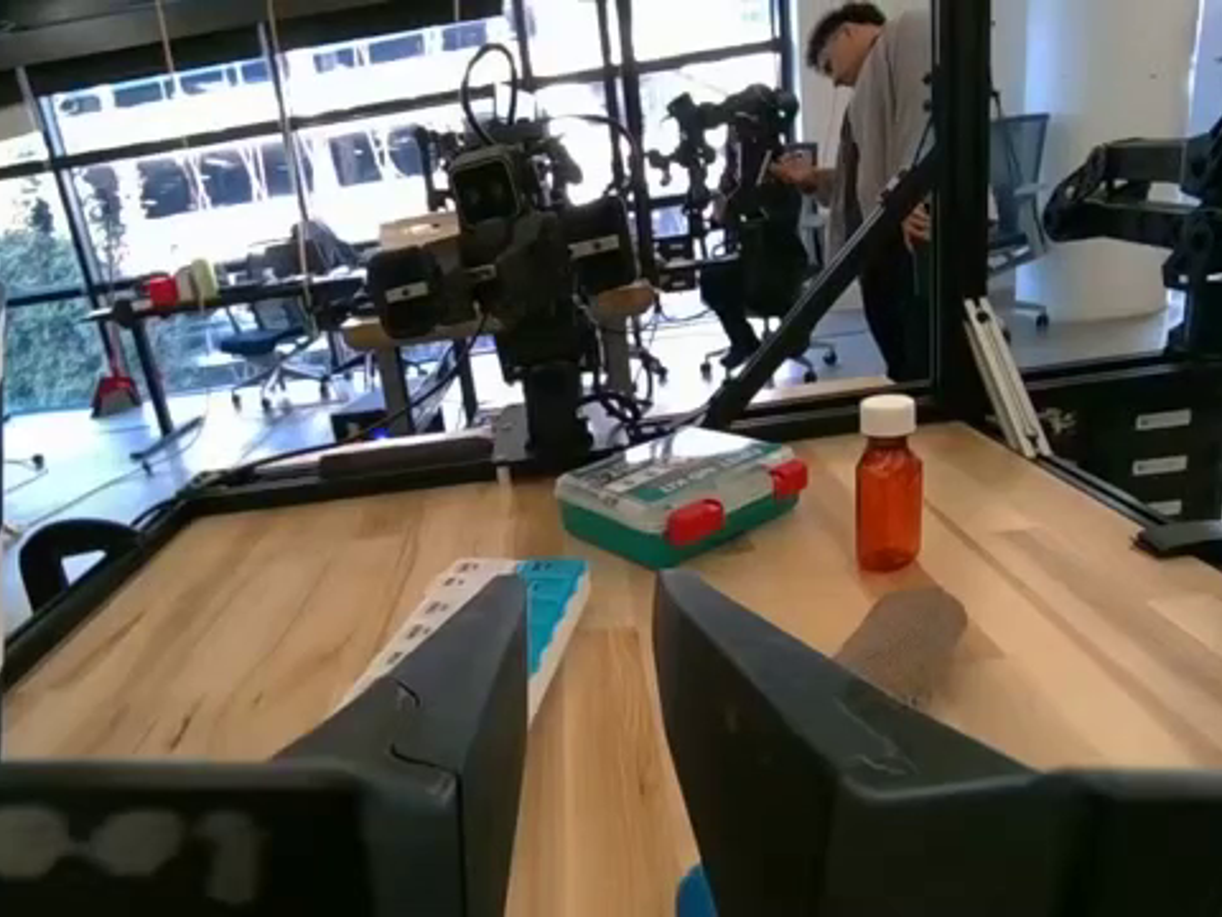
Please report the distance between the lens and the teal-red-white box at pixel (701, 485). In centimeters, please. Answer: 56.9 cm.
